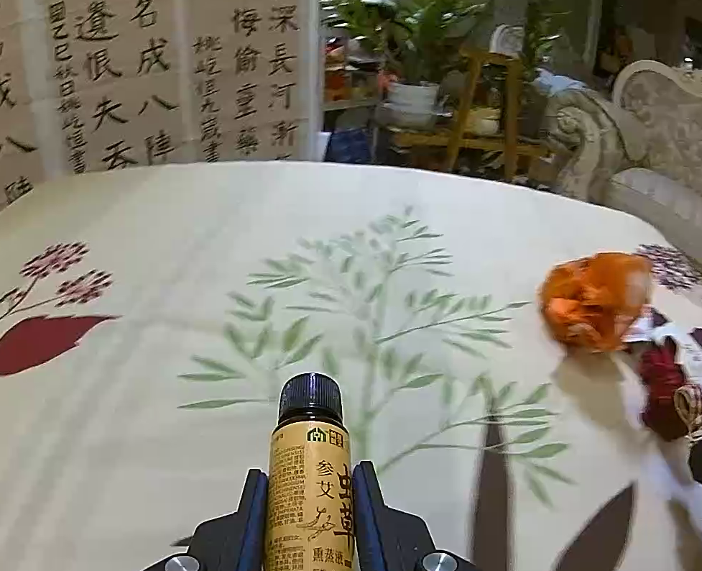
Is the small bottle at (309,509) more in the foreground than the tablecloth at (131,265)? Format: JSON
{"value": true}
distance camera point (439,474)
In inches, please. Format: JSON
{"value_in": 6}
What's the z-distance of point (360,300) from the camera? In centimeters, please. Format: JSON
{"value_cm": 26}
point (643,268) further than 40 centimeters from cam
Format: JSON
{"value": false}
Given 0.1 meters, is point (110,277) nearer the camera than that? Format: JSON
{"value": false}
